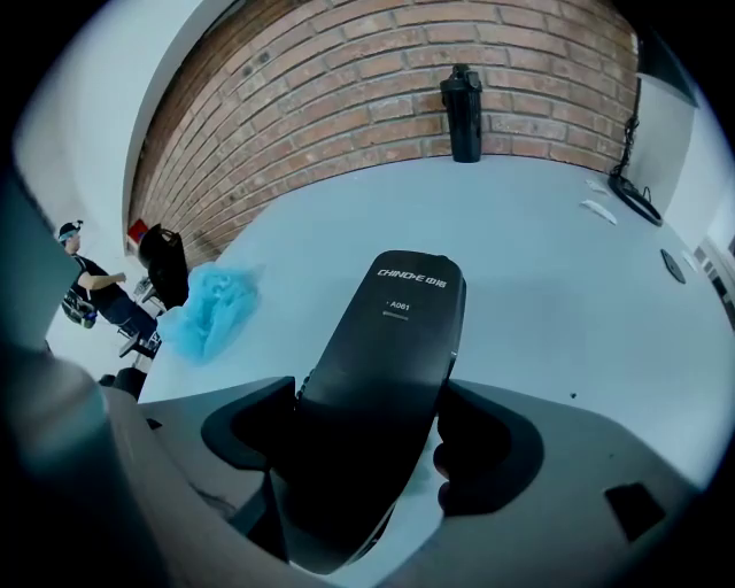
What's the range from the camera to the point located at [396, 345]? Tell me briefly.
4 inches or so.

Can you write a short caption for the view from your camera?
A gripper holds a black device above a pale table beside a brick wall.

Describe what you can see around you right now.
My gripper is holding a long black device over a pale table. A crumpled blue plastic bag and a few small items lie on the table, and a dark bottle stands at the back against a brick wall. On the left, away from the table, there is a person in dark clothes and a cap.

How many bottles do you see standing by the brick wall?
There is one dark bottle standing by the wall.

